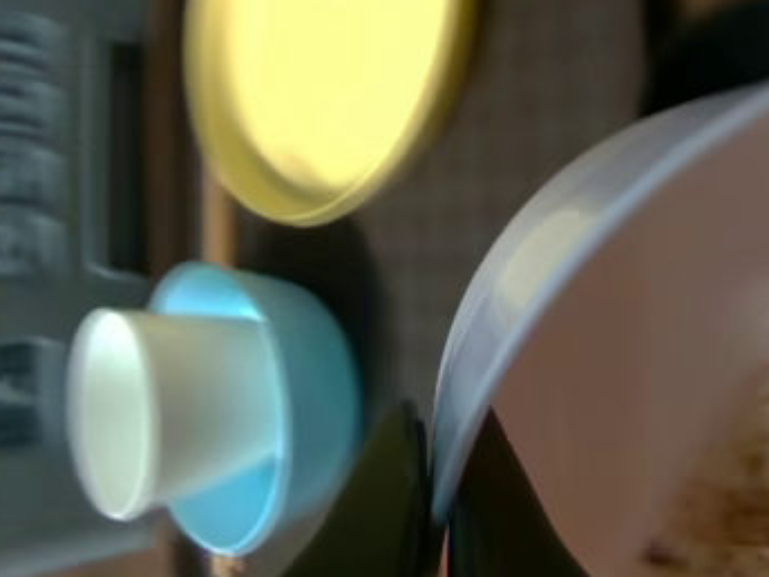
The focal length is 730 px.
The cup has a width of 87 mm.
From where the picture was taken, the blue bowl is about 297 mm away.
